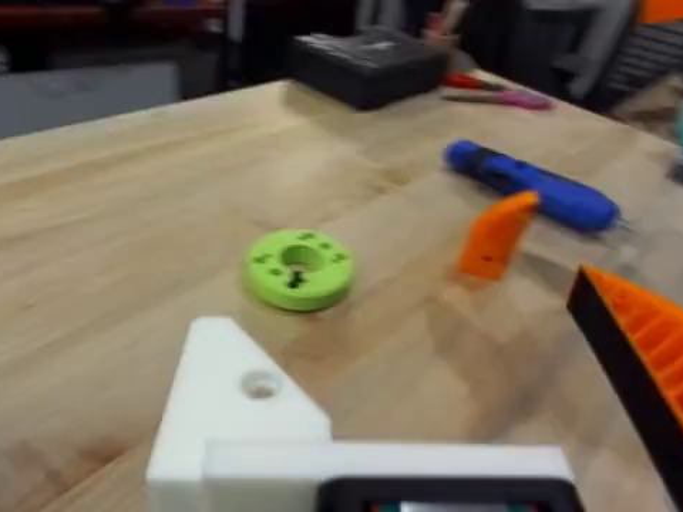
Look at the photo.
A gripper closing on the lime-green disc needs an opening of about 0.09m.
